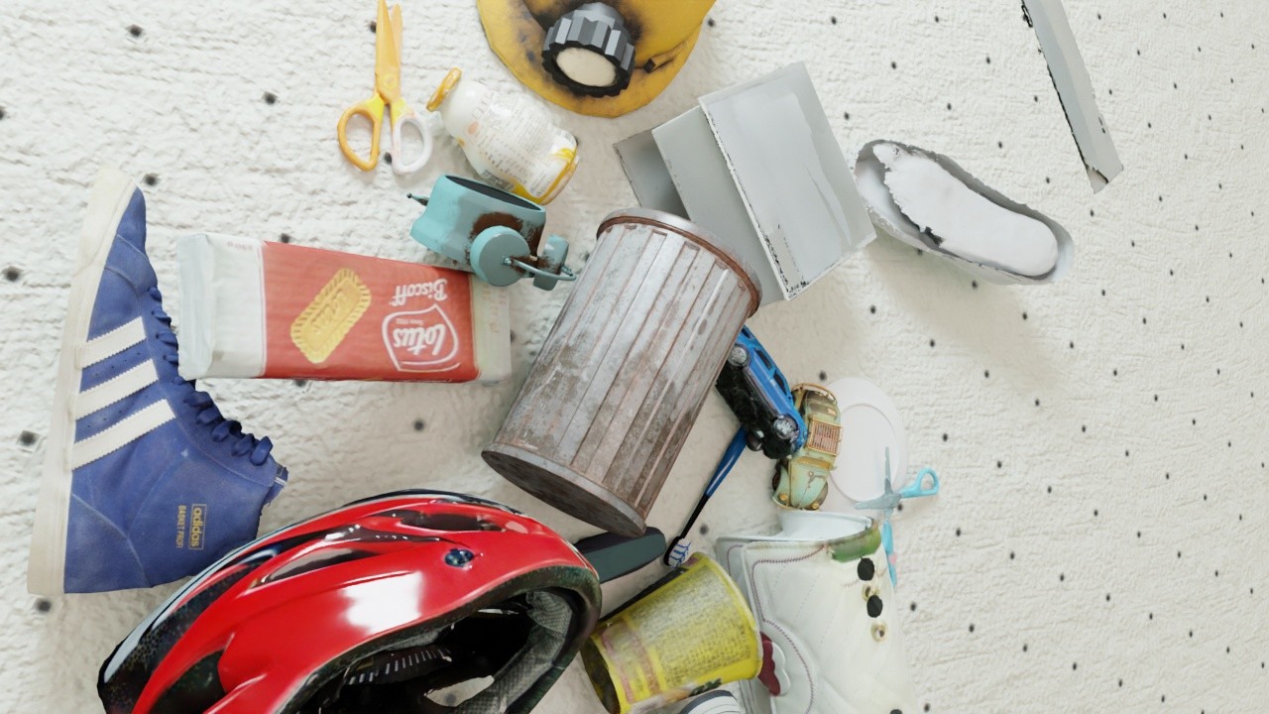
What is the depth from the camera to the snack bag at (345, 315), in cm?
55.5
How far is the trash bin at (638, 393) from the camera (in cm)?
64.2
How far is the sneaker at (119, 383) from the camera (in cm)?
51.3
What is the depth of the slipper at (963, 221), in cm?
87.0
